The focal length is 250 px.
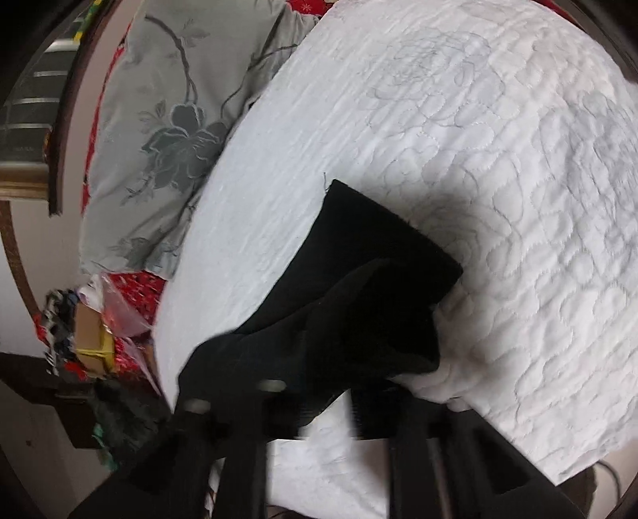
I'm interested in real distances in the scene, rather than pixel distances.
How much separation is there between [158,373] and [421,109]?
102.1cm

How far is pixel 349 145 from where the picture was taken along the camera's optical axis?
165mm

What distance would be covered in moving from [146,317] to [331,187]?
2.892 feet

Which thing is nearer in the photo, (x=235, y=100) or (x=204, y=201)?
(x=235, y=100)

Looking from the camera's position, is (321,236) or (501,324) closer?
(501,324)

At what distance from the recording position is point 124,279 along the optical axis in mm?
573

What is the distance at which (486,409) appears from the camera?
9.5 cm

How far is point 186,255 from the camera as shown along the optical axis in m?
0.422

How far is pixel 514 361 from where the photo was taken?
89mm

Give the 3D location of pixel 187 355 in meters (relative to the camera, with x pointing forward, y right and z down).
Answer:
(0.389, -0.255, 0.153)

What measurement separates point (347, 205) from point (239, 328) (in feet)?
0.574

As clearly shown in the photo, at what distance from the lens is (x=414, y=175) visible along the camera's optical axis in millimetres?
131

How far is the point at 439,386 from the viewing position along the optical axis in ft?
0.380

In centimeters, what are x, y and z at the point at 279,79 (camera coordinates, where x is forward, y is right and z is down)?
(25.5, -6.1, -26.5)

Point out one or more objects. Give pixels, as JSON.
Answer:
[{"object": "pants", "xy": [359, 288]}]

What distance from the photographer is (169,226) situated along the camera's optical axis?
1.431 ft

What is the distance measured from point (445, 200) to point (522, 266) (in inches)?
2.15

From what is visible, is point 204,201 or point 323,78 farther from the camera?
point 204,201
